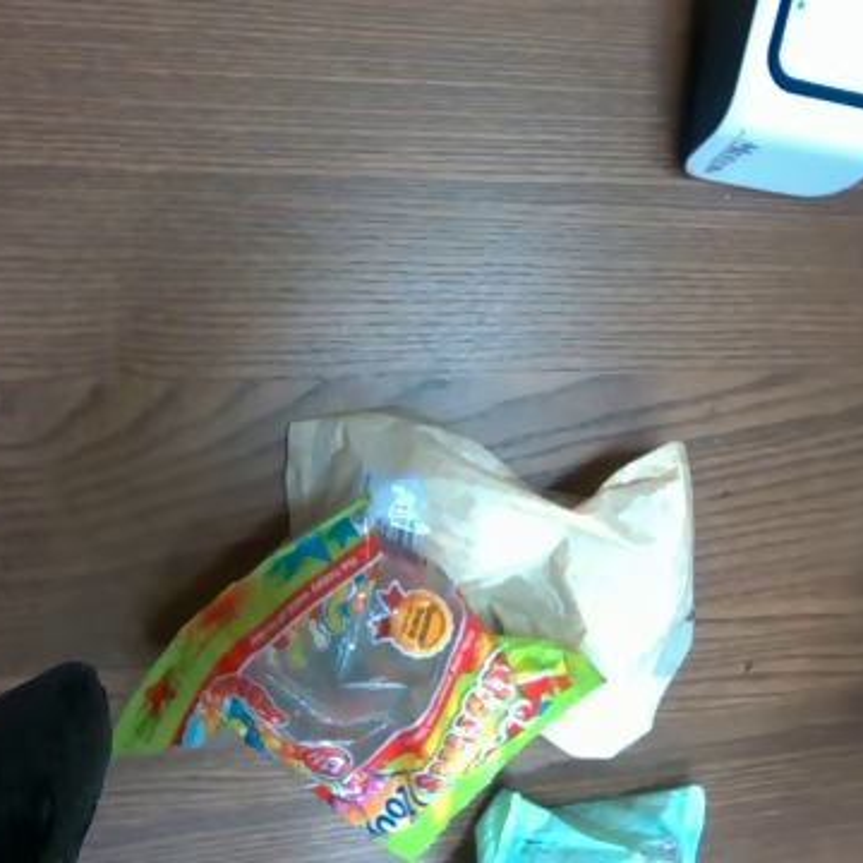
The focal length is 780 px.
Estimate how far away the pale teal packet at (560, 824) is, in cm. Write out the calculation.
True span ~ 11.4 cm
Edges: (478, 824), (703, 824)
Span in pixels = 703 - 478 = 225 px
Depth = focal length * true span / span in pixels = 780 * 11.4 / 225 = 39.5 cm
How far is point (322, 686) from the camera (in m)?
0.29
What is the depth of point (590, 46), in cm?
37.4
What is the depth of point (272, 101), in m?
0.34
